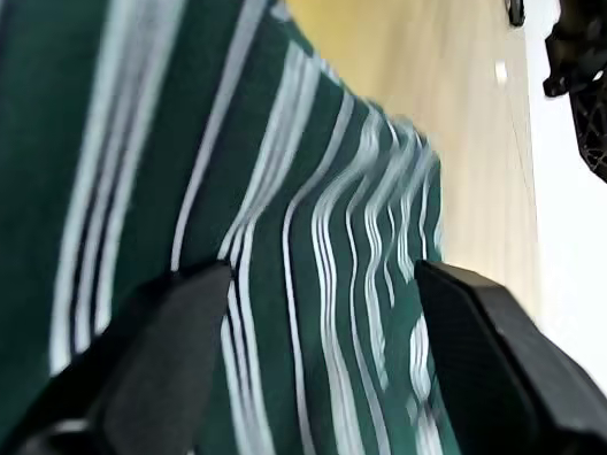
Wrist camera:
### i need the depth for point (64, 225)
~8.1 centimetres

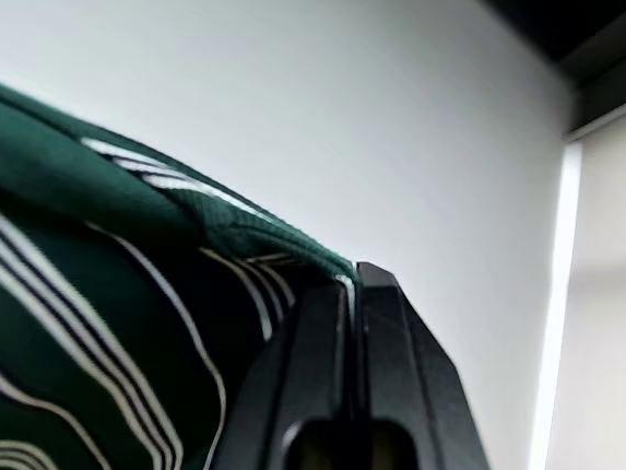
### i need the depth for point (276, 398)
~5.9 centimetres

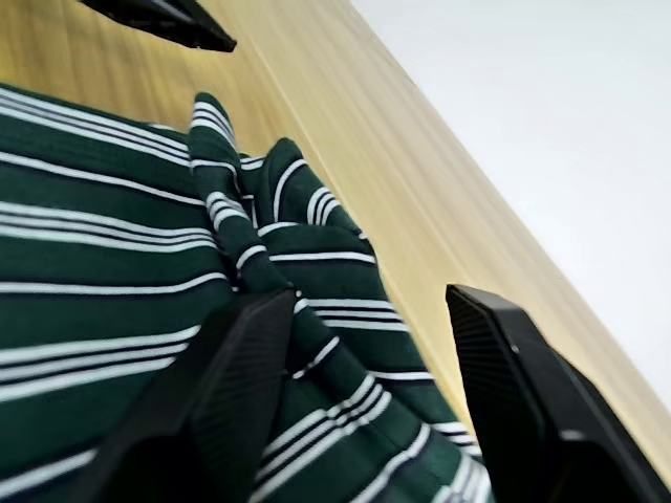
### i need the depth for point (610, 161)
~45.0 centimetres

